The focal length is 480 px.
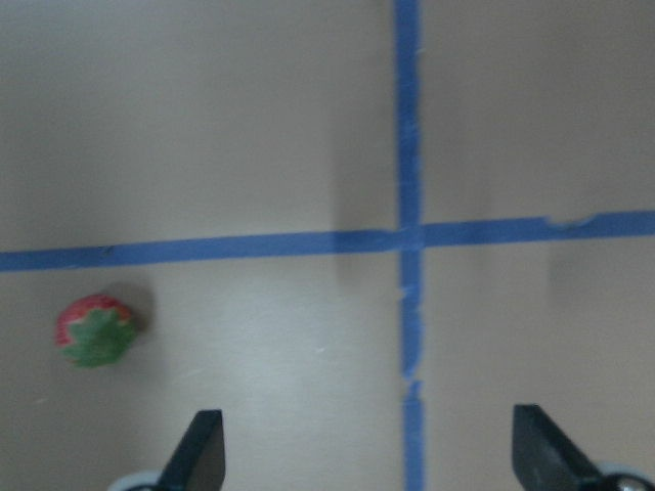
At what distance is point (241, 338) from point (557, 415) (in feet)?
0.464

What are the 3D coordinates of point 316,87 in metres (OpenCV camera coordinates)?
(-0.005, -0.064, 0.190)

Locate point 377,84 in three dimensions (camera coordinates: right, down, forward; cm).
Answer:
(1.9, -6.4, 18.6)

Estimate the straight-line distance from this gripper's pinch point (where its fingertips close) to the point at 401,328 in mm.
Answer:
53

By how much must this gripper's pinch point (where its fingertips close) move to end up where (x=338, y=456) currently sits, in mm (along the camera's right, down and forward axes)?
(-8, 40, 62)

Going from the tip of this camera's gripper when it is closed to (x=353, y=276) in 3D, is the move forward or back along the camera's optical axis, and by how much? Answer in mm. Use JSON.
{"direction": "forward", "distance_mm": 43}

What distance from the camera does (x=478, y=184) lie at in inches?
7.40

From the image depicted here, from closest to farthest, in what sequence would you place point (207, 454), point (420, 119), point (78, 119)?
point (207, 454), point (420, 119), point (78, 119)

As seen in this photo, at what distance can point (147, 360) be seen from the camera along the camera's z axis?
22.8cm

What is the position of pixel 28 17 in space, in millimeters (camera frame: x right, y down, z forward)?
(-130, -99, 204)

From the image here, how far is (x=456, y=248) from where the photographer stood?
19.4 cm

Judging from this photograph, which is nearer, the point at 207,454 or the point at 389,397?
the point at 207,454

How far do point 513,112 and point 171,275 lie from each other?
0.526 ft

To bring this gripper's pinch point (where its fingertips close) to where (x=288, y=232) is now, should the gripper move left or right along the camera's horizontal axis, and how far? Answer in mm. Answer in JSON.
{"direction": "left", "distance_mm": 30}

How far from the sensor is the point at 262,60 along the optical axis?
0.628ft

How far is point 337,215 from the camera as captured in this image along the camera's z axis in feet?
0.653

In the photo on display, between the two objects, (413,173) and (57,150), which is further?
(57,150)

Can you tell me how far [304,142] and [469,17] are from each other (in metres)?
0.078

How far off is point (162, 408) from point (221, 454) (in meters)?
0.103

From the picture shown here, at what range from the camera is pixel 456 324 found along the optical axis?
200 mm

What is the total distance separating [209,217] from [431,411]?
13.0 centimetres

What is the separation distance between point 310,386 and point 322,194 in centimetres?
8.8

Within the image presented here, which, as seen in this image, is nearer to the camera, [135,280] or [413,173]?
[413,173]

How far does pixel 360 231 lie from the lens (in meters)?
0.199

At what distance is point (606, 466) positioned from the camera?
0.202m

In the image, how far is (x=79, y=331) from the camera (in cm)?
20.1

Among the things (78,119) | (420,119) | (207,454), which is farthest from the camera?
(78,119)
